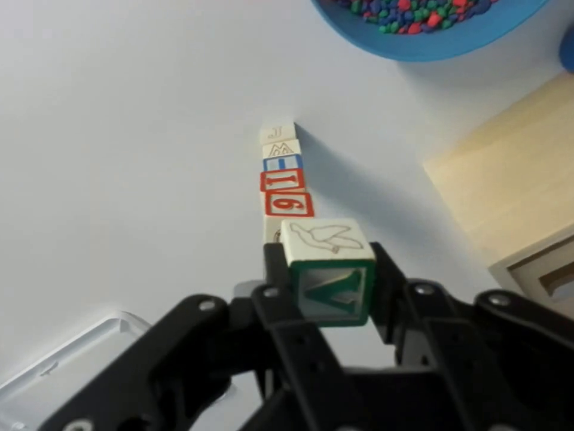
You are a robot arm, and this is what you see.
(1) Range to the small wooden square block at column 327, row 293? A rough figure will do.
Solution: approximately 0.15m
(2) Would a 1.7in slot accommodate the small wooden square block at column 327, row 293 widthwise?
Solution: yes
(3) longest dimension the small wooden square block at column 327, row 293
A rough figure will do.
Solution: approximately 0.04m
